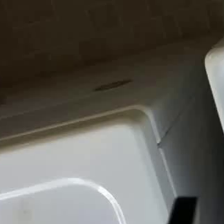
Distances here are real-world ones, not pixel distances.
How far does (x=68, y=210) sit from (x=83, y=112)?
0.09m

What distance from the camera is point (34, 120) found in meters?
0.52

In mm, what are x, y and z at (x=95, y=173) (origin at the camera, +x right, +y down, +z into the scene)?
(-13, 50, 417)

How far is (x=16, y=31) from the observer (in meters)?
1.42

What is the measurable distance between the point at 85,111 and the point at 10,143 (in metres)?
0.07

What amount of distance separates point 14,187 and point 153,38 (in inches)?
36.62

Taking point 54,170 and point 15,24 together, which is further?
point 15,24

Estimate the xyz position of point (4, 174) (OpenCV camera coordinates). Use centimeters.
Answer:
(-8.4, 5.2, 44.0)

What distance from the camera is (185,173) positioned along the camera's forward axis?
474 mm

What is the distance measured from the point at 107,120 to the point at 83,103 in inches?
4.86

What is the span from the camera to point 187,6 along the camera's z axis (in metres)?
1.27

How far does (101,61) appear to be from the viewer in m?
1.38

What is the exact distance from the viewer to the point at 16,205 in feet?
1.46

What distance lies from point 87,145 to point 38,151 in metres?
0.04

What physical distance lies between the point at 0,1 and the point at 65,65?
0.708ft

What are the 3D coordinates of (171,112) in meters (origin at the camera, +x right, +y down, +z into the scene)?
(0.056, 0.000, 0.486)

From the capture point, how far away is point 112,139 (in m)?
0.41

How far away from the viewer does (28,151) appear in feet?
1.41

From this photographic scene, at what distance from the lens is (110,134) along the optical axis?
0.41 metres
